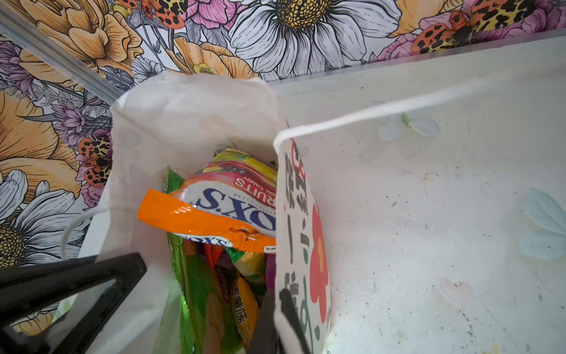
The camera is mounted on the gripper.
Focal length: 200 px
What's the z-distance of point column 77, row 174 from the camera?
~567 mm
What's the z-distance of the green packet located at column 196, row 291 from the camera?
~161 mm
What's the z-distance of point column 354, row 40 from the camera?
~380 mm
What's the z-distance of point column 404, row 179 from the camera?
~312 mm
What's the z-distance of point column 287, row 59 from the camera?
~440 mm
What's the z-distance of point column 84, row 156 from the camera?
~580 mm
